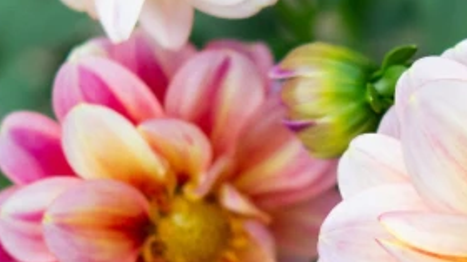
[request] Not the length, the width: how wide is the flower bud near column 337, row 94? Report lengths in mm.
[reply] Maybe 19 mm.
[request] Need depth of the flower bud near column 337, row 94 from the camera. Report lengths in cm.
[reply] 35 cm, roughly.
